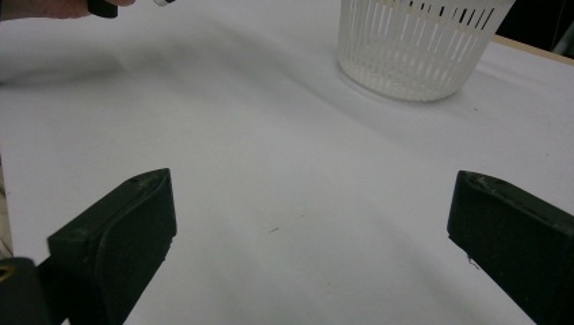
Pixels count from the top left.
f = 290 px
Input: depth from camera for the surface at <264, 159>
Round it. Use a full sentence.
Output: The depth of the surface at <264, 159> is 22 cm.
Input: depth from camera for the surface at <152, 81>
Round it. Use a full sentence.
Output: The depth of the surface at <152, 81> is 29 cm.
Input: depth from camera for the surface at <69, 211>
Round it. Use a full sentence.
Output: The depth of the surface at <69, 211> is 18 cm.
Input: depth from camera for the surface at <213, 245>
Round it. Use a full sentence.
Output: The depth of the surface at <213, 245> is 17 cm.
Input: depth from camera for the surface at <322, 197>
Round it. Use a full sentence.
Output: The depth of the surface at <322, 197> is 19 cm.
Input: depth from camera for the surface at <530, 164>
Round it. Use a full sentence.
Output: The depth of the surface at <530, 164> is 22 cm.
